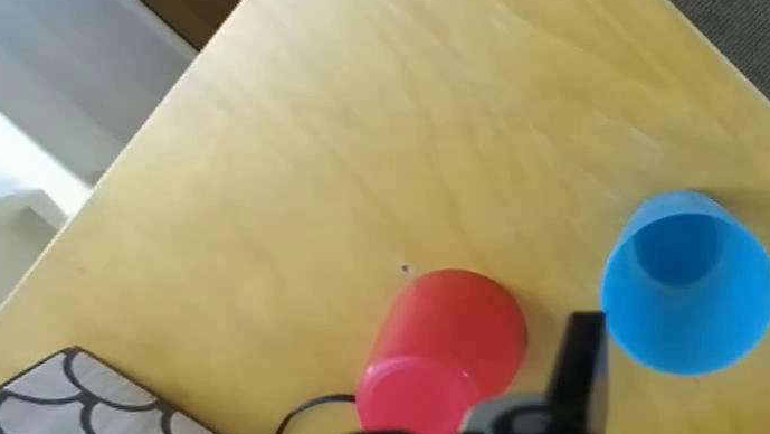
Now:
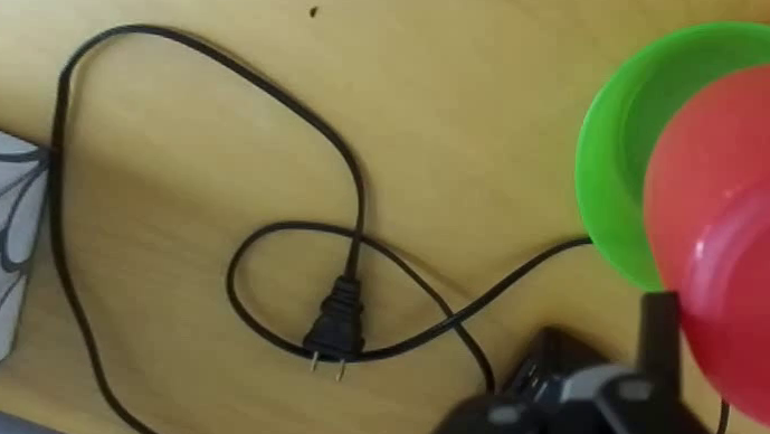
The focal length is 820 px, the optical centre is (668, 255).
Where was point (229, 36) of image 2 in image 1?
hidden
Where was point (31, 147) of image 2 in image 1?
out of view
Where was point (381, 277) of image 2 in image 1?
out of view
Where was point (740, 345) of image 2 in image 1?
moved
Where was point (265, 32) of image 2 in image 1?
hidden
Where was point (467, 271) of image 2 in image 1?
out of view
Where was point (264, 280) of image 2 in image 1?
out of view
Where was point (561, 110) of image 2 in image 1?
out of view
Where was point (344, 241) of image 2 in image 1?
out of view
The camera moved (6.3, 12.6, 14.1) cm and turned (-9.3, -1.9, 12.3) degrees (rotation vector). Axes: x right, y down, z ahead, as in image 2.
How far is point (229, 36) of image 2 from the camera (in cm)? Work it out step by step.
Match in image 1: hidden, so can't triangulate
Depth by eye: about 32.9 cm
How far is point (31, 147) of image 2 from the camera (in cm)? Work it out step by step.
Match in image 1: out of view, so can't triangulate
Depth by eye: about 33.6 cm
